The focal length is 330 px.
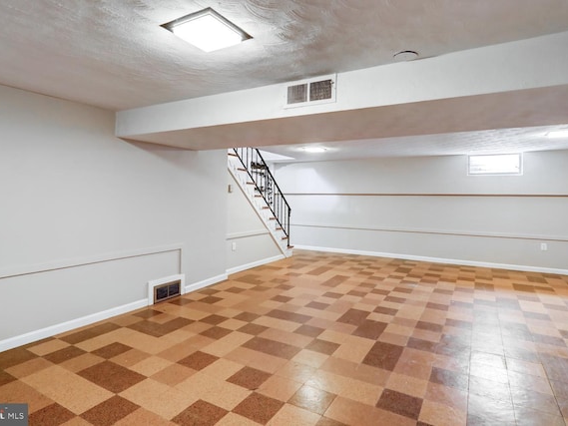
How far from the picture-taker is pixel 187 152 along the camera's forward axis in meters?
4.87

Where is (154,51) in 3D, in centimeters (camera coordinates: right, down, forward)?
(-88, -109, 222)

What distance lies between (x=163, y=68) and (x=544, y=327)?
15.8ft

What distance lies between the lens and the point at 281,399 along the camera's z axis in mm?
2369

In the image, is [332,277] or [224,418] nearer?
[224,418]

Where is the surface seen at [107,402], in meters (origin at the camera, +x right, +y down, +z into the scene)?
(-1.23, 1.32, 2.28)

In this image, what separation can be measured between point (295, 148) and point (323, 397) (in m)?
5.16

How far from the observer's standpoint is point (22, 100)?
3060 millimetres

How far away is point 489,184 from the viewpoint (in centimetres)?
713

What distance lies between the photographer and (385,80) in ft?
8.03

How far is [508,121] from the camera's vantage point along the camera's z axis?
285cm

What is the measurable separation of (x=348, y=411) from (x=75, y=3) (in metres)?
2.91

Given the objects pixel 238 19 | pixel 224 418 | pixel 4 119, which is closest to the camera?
pixel 238 19

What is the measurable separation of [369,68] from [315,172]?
22.0 feet

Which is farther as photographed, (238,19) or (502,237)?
(502,237)

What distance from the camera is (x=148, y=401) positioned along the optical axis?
2311 mm

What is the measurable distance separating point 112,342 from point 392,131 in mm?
3494

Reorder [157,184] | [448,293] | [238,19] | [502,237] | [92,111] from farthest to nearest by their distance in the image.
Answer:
[502,237], [448,293], [157,184], [92,111], [238,19]

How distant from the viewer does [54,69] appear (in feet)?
8.30

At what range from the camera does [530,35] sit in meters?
1.97

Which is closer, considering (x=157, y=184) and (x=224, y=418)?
(x=224, y=418)

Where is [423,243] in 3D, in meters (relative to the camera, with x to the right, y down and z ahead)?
(3.31, 0.73, 7.91)

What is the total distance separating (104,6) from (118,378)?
2.57m
